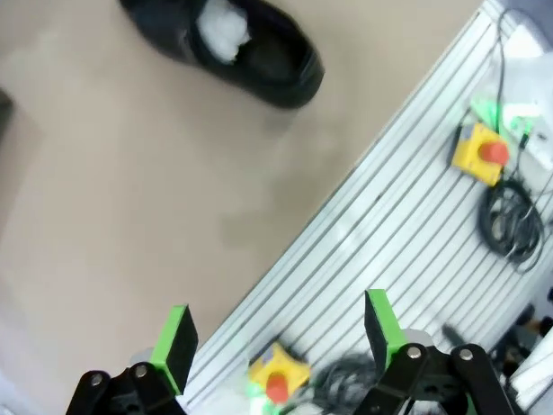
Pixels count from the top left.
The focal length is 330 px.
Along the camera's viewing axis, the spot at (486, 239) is 48.6 cm out.
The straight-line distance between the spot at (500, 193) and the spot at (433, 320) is 26.1 cm.
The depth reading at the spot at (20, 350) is 38.5 cm.
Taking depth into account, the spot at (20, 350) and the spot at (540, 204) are 98.7 cm apart.
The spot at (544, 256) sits 51.9 cm from the camera.
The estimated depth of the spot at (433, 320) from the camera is 53.4 cm.
